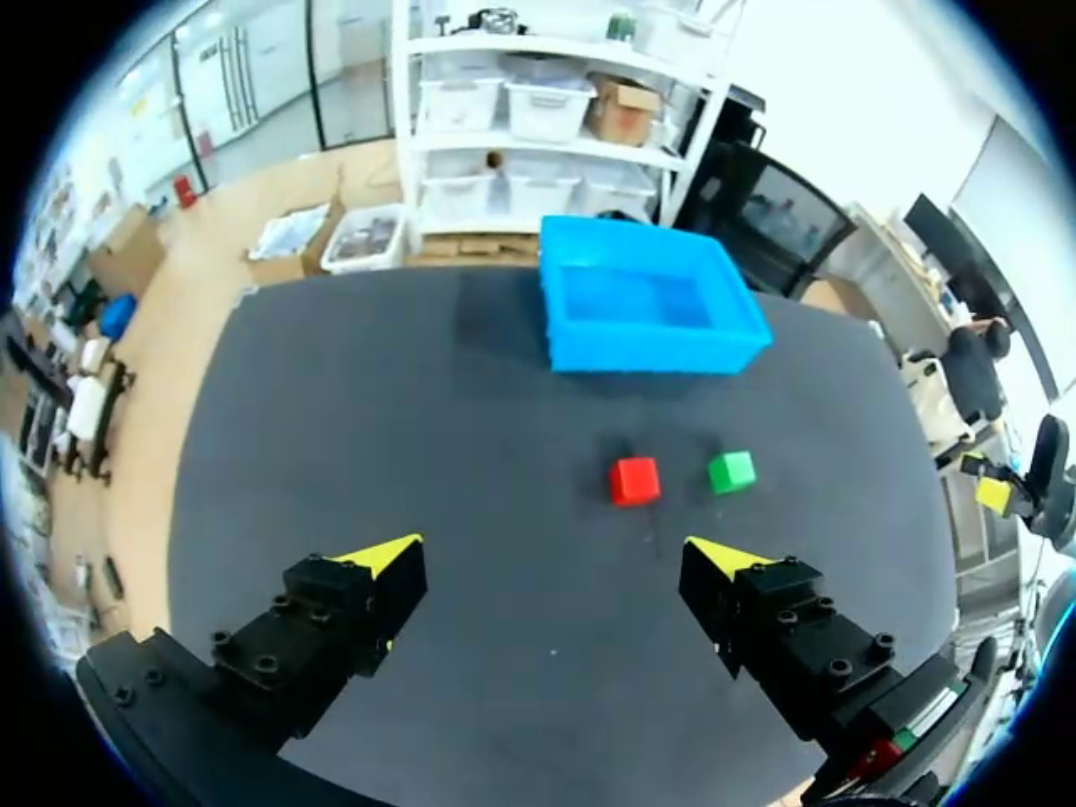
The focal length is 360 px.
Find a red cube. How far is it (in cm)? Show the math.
Position in the image: (634, 481)
Endpoints: (632, 458), (637, 505)
Size in the image = sqrt((637 - 632)^2 + (505 - 458)^2) = 47 px
Physical size ≈ 3.8 cm
Depth = focal length * physical size / size in the image = 360 * 3.8 / 47 = 29.1 cm
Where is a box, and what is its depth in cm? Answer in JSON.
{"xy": [656, 353], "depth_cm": 32.1}
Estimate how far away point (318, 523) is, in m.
0.229
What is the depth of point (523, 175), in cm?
119.6
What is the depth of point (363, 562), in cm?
8.0
